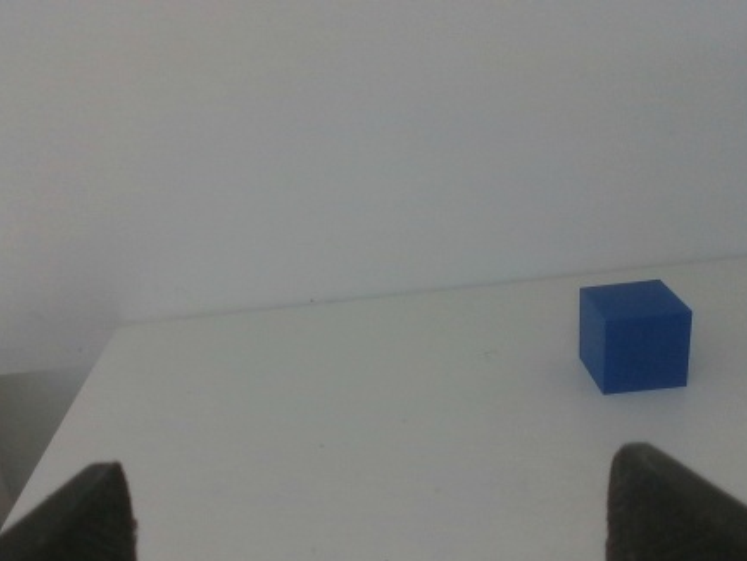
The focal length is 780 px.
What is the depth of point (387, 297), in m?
0.651
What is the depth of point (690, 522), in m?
0.094
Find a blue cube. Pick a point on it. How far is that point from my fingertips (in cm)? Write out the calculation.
Where the fingertips would meet: pixel (377, 514), depth ≈ 11.9 cm
Blue cube: pixel (635, 337), depth ≈ 46.1 cm
Forward = object depth − fingertip depth = 46.1 − 11.9 = 34.2 cm
Right of the fingertips ≈ 16.3 cm
Down from the fingertips ≈ -1.6 cm
Distance = √(forward² + right² + down²) = √(34.2² + 16.3² + (-1.6)²) = 37.9 cm
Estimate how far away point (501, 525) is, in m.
0.386
